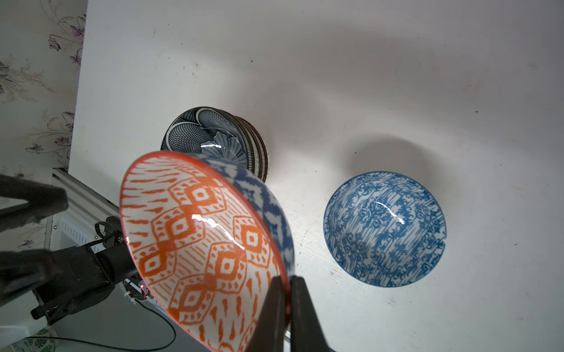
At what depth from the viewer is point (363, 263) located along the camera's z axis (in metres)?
0.23

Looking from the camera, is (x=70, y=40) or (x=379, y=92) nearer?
(x=379, y=92)

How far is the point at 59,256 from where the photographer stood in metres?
0.28

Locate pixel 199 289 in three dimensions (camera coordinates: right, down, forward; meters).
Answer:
(-0.059, 0.075, 0.139)

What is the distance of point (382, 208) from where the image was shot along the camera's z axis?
24.8 centimetres

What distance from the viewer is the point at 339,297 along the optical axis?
285 millimetres

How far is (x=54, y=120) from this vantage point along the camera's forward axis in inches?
17.29

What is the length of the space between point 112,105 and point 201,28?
244 millimetres

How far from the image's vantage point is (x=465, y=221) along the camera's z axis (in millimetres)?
231

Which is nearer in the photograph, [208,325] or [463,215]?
[208,325]

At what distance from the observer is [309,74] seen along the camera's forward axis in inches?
10.67

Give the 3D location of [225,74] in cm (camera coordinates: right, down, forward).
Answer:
(-9.0, -14.7, 31.0)

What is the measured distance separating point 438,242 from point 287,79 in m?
0.26

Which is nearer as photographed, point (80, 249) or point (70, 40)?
point (80, 249)

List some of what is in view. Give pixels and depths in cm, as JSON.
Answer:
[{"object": "blue patterned bowl", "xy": [384, 229], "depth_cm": 24.8}]

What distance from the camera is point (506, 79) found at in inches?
8.24

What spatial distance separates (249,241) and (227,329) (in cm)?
5.2

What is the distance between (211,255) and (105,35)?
49.0 cm
